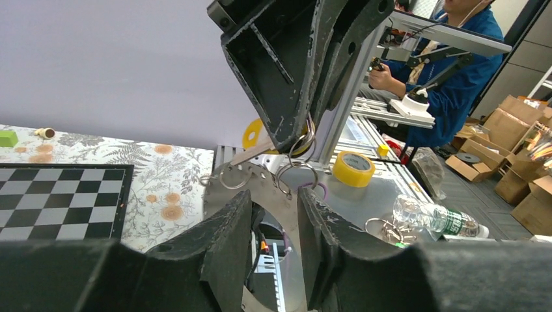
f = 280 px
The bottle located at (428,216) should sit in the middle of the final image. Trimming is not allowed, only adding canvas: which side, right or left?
right
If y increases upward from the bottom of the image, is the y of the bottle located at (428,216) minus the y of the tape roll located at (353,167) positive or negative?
negative
